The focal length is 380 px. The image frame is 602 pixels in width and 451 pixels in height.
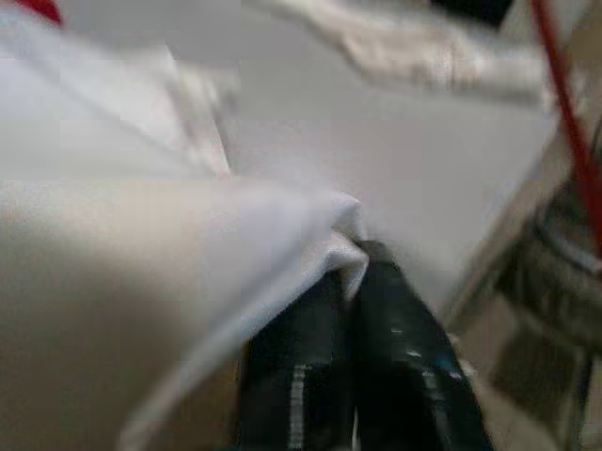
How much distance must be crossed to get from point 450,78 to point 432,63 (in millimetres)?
33

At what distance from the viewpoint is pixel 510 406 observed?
830 mm

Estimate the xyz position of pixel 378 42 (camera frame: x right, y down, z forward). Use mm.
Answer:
(96, -240, 491)

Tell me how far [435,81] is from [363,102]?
159 mm

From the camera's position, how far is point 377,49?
0.480 metres

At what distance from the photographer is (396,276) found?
0.225ft

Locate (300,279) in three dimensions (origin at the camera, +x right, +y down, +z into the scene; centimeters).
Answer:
(-0.1, 0.8, 6.1)

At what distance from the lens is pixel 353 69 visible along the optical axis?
44.6 centimetres

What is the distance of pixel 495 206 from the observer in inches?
11.37

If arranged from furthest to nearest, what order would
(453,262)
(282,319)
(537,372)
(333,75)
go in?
(537,372)
(333,75)
(453,262)
(282,319)

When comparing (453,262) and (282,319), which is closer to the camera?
(282,319)

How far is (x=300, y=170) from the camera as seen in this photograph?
10.35 inches

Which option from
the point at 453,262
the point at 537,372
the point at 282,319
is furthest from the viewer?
the point at 537,372

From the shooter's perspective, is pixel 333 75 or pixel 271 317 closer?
pixel 271 317

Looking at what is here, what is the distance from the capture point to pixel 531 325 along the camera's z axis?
2.911 ft

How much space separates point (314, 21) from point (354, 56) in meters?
0.120

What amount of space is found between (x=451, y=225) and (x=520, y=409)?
0.787 meters

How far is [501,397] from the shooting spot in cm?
83.8

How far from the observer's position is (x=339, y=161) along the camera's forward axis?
284mm

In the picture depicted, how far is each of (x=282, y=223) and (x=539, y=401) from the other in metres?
1.009

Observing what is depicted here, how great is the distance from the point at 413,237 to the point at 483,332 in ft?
2.468

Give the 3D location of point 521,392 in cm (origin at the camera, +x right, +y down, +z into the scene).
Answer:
(47.8, 36.1, 83.7)

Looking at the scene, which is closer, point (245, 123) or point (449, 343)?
point (449, 343)
